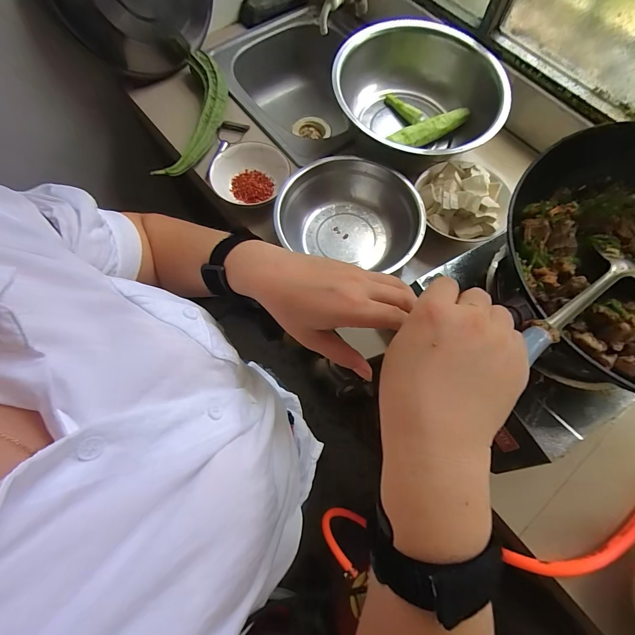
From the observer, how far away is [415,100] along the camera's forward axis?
2.364 ft

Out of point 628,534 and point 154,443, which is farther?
point 628,534

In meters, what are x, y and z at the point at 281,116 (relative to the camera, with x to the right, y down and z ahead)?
(-0.106, -0.583, 0.948)

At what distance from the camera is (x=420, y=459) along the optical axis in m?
0.157

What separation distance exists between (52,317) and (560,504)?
83.0 centimetres

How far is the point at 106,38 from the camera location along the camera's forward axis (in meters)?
0.633

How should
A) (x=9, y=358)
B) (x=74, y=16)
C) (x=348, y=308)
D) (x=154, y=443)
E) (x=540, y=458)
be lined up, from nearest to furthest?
(x=9, y=358) → (x=154, y=443) → (x=348, y=308) → (x=540, y=458) → (x=74, y=16)

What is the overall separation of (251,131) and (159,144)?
28.5cm

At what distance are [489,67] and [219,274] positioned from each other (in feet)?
2.263

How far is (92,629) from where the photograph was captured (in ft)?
0.421

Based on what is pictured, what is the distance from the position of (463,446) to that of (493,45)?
0.829m

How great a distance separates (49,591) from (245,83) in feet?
3.382

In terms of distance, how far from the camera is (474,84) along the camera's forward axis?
652 millimetres

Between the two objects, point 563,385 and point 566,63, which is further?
point 566,63

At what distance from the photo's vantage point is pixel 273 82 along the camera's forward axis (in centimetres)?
87.4

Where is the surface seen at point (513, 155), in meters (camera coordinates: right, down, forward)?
(0.428, -0.353, 0.712)

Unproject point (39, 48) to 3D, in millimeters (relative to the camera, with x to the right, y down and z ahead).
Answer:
(-561, -544, 659)

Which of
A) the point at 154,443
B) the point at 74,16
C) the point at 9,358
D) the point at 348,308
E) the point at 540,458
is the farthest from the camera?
the point at 74,16

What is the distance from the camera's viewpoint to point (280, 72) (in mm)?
860

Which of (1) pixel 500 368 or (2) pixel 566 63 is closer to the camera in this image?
(1) pixel 500 368

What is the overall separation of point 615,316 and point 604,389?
10.8cm

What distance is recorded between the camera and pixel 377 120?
28.16 inches

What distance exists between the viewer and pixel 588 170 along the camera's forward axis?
1.347ft
